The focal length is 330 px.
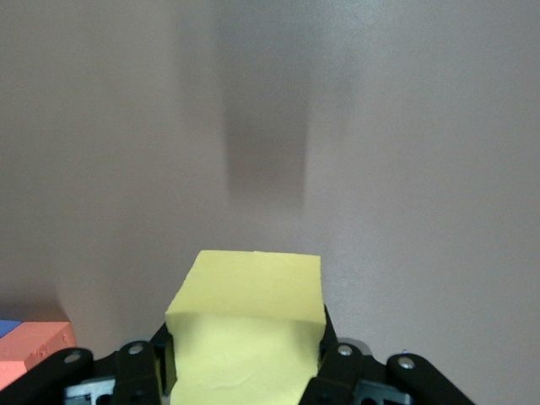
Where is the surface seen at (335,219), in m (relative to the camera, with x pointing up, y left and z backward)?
(-0.012, -0.055, -0.289)

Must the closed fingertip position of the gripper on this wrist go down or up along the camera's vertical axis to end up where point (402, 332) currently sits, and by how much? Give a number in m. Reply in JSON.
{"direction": "down", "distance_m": 0.058}

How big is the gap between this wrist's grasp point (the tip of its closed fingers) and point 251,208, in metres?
0.146

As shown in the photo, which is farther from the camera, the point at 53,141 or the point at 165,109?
the point at 53,141

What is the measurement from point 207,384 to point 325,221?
186mm

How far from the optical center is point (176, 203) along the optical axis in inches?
12.03

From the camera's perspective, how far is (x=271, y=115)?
10.84 inches

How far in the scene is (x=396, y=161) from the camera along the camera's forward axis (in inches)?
10.66

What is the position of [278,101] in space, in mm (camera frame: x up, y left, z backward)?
(87, -5, -272)

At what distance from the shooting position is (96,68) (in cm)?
28.5

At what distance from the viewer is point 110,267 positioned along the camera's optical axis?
33.2cm

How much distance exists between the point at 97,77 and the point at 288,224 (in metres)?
0.214

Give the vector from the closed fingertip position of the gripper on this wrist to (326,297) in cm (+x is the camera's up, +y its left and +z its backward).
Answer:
(-2.4, -6.1, -14.4)

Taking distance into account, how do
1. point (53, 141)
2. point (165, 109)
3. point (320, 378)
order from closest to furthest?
point (320, 378), point (165, 109), point (53, 141)

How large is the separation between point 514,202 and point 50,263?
0.444 meters

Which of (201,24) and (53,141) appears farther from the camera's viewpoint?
(53,141)

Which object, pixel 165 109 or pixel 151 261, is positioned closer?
pixel 165 109

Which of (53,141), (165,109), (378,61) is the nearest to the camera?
(378,61)

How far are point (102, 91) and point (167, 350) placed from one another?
0.837 feet

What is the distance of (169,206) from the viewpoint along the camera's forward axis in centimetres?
30.7

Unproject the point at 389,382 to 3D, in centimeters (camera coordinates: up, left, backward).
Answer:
(-5.7, -3.8, -10.5)

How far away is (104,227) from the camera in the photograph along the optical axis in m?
0.322

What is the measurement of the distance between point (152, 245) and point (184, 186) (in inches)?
2.79

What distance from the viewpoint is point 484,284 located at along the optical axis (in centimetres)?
28.6

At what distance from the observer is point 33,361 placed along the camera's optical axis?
0.310 metres

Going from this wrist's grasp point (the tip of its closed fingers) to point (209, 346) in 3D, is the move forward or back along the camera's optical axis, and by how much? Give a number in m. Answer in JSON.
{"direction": "back", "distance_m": 0.038}

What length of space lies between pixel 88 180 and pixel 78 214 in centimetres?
3.7
